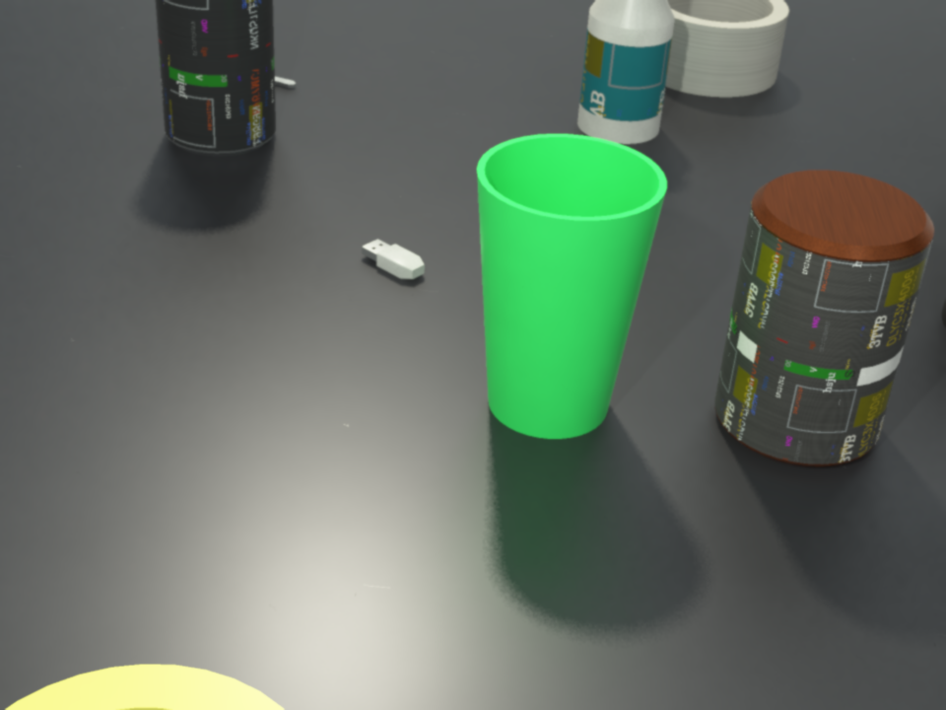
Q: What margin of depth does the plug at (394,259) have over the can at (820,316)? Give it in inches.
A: 6.2 inches
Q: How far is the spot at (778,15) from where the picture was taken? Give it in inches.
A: 37.1 inches
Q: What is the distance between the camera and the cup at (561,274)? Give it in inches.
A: 22.1 inches
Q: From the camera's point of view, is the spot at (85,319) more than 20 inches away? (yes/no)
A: yes
